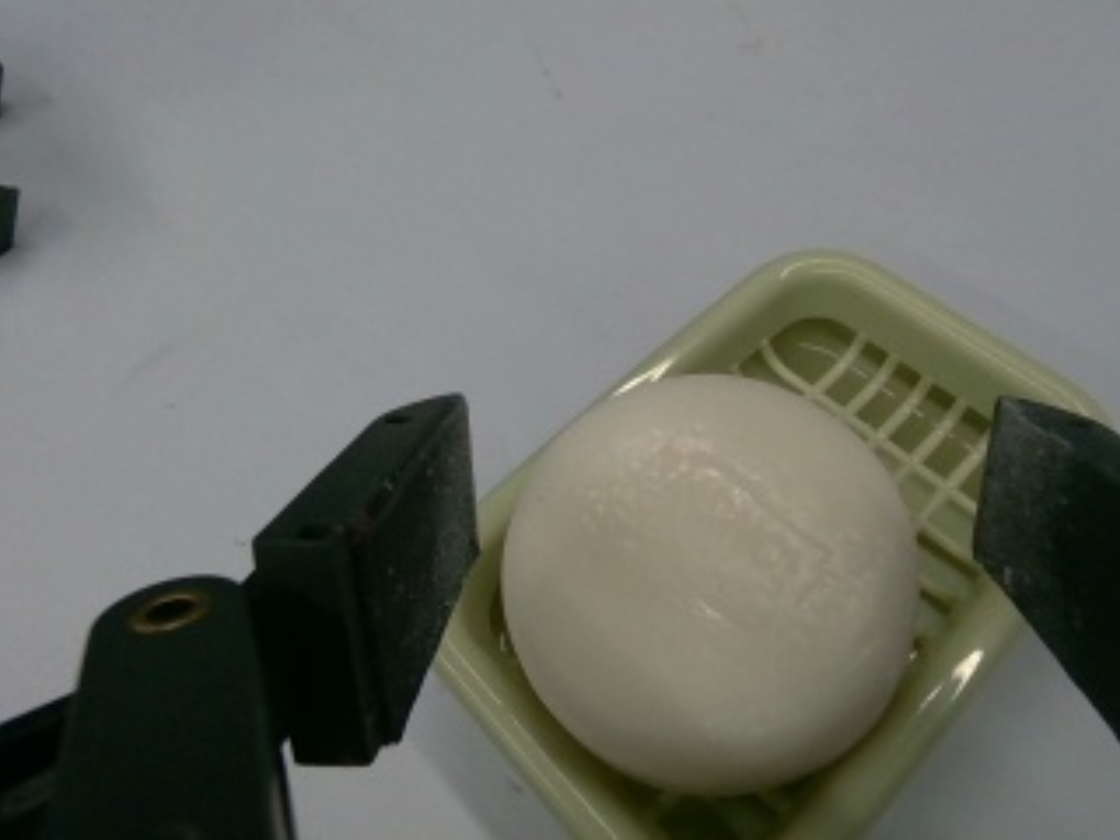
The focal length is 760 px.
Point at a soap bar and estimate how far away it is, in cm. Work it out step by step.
Location: (708, 568)
Edge pixels: (708, 376), (708, 792)
Apparent size = 792 − 376 = 416 px
True size ≈ 6.4 cm
Depth = focal length × true size / apparent size = 760 × 6.4 / 416 = 11.7 cm
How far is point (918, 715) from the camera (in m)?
0.117
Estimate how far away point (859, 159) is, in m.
0.232
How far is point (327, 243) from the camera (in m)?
0.230
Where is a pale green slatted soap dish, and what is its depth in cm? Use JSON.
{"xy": [820, 327], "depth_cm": 17.5}
